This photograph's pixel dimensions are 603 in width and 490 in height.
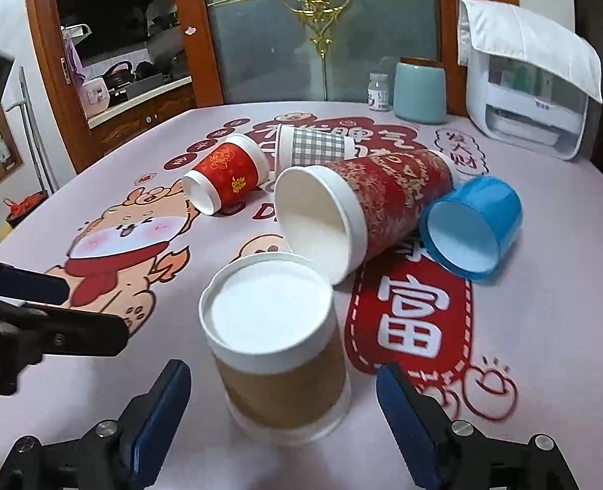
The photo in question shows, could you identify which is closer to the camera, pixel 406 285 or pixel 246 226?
pixel 406 285

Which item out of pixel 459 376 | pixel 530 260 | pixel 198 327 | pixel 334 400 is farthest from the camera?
pixel 530 260

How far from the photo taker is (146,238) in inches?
12.19

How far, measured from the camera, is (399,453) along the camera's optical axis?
0.132 m

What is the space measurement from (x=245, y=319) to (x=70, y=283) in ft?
0.894

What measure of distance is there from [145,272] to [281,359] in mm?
215

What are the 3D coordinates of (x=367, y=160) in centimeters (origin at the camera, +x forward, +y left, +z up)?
(22.7, -5.0, 6.5)

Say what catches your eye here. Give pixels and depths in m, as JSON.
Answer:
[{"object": "blue cup", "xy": [471, 225], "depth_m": 0.210}, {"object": "mat", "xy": [547, 326], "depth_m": 0.184}, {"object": "brown cup", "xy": [277, 346], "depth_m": 0.102}, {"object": "tall red cup", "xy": [370, 205], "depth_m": 0.197}, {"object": "checked cup", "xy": [312, 147], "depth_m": 0.327}, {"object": "small red cup", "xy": [227, 177], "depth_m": 0.307}]

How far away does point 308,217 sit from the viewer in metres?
0.238

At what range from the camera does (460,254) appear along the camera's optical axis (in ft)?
0.764

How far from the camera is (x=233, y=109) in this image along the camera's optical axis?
29.78 inches

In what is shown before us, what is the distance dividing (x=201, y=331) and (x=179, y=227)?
0.498 feet

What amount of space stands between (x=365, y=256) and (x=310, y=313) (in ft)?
0.346

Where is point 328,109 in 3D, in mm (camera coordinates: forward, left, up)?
(658, -65, 310)

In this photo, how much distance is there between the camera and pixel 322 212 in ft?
0.728

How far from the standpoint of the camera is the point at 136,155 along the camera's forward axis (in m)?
0.563

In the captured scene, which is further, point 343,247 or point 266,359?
point 343,247

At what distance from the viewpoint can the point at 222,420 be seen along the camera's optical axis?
0.508ft
